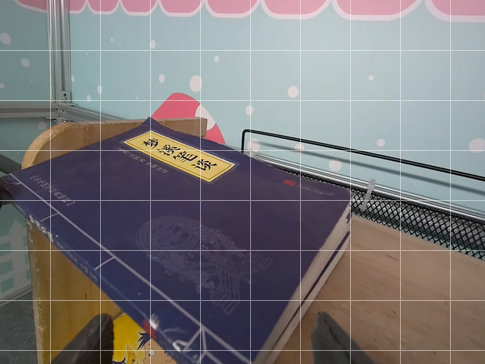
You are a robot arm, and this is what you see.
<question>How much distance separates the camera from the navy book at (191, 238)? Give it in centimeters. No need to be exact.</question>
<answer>roughly 14 cm</answer>
